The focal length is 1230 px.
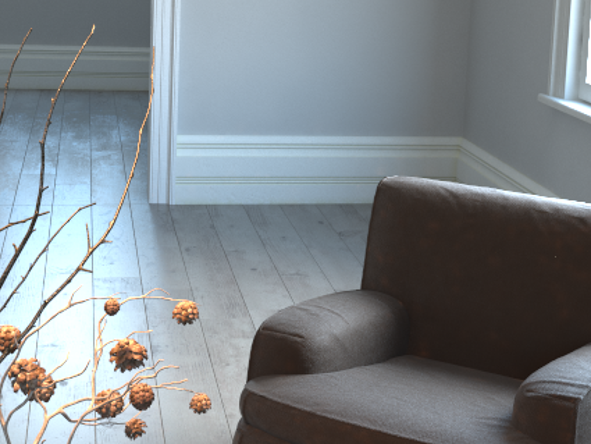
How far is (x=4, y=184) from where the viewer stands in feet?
21.9

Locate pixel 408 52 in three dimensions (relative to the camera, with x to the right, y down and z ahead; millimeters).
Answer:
(592, -891, 6423)

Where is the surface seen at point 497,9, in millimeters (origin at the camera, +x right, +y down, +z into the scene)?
(998, -1051, 5999)

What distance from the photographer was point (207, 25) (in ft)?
20.4

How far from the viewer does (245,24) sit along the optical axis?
20.5 ft

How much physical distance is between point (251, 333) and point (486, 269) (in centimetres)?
153

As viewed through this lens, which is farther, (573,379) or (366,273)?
(366,273)

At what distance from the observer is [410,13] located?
6.38 m

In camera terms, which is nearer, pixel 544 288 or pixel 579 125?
pixel 544 288

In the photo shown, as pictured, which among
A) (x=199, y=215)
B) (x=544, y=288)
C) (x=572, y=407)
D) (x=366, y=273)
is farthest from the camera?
(x=199, y=215)

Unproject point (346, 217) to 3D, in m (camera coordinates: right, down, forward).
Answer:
(0.26, -0.02, 6.23)

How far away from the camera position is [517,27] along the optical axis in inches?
225

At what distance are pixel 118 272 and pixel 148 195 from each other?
51.5 inches

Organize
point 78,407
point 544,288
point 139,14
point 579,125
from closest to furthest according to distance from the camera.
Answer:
point 544,288 < point 78,407 < point 579,125 < point 139,14

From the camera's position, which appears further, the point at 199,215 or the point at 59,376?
the point at 199,215

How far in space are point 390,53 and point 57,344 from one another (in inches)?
109

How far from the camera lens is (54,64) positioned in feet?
33.0

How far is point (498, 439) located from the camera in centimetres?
257

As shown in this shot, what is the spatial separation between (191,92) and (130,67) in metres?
4.01

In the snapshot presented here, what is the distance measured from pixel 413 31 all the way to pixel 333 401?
3959mm

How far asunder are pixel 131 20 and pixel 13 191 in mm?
3875

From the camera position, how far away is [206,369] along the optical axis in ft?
13.6

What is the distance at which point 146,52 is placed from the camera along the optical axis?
10.2m
